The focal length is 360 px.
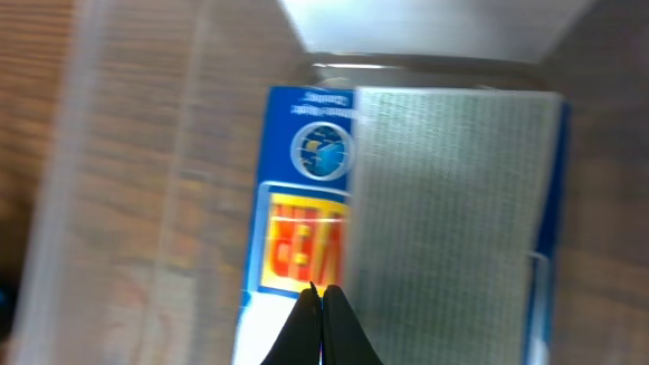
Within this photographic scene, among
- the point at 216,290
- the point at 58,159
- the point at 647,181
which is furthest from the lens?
the point at 58,159

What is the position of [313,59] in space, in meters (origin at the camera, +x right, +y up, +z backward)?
(-0.005, 0.057, -0.168)

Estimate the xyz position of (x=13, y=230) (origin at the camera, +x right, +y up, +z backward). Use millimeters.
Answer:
(-174, -27, -199)

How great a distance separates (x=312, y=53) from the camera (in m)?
0.169

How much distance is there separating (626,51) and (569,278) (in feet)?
0.298

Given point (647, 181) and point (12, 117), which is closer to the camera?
point (647, 181)

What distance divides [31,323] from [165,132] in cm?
12.7

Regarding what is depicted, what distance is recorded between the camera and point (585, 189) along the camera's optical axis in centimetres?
14.0

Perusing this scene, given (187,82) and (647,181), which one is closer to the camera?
(647,181)

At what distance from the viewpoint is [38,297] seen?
191mm

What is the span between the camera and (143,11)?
0.193 m

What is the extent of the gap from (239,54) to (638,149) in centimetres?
17.3

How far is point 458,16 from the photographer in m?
0.155

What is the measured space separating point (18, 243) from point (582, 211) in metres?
0.276

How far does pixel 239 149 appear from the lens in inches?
6.80

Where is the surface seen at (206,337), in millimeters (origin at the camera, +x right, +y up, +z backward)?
(-55, -73, -168)

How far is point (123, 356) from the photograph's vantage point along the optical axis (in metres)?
0.177

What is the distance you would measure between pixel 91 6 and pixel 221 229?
150mm

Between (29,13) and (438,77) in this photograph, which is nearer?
(438,77)

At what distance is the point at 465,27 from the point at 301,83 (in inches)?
2.95

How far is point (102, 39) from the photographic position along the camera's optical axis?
0.646ft

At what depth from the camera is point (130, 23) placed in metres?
0.194

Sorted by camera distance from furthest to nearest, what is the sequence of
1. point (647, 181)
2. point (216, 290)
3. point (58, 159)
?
point (58, 159), point (216, 290), point (647, 181)
